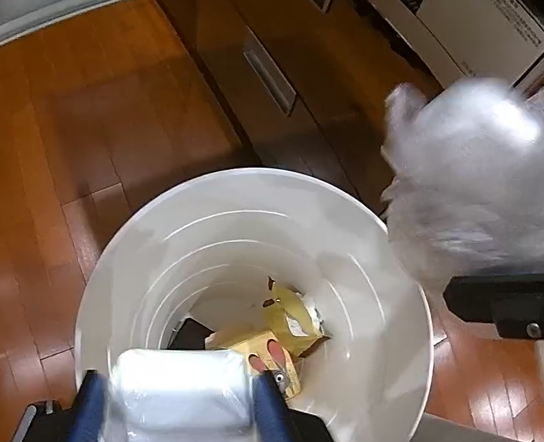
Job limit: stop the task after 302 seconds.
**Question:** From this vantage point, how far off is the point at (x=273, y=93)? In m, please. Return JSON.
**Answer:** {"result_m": 0.637}

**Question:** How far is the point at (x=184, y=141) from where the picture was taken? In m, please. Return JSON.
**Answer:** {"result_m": 0.882}

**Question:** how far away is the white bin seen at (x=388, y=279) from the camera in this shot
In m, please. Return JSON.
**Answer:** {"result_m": 0.338}

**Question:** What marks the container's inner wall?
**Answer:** Concentric ring-shaped ridges

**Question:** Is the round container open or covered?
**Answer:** Open at the top

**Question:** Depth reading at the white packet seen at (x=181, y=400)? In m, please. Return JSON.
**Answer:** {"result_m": 0.101}

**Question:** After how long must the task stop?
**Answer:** The task must stop after 302 seconds.

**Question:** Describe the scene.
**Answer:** The camera looks down into a round, pale container standing on a brown wooden floor, with a few discarded-looking items at the bottom. A white object is near the bottom edge of the view, and a blurry, whitish, translucent bundle is at the right. Dark brown furniture and part of a cardboard box are visible at the top.

